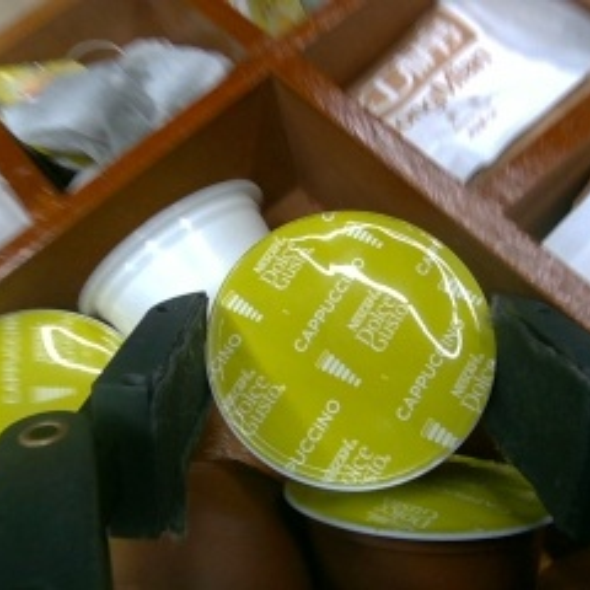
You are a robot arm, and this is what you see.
Give me the width of the yellow-green foil lid near (352, 347), please. Answer in a sentence.
Answer: Width-wise, the yellow-green foil lid near (352, 347) comes in at 45 mm.
